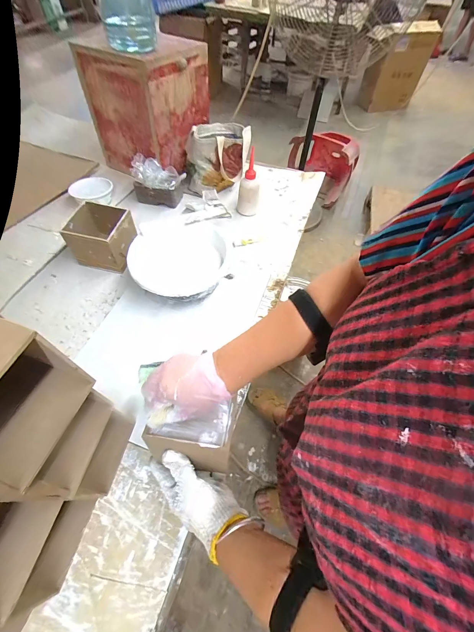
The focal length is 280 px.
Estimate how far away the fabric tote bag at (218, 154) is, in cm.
84.8
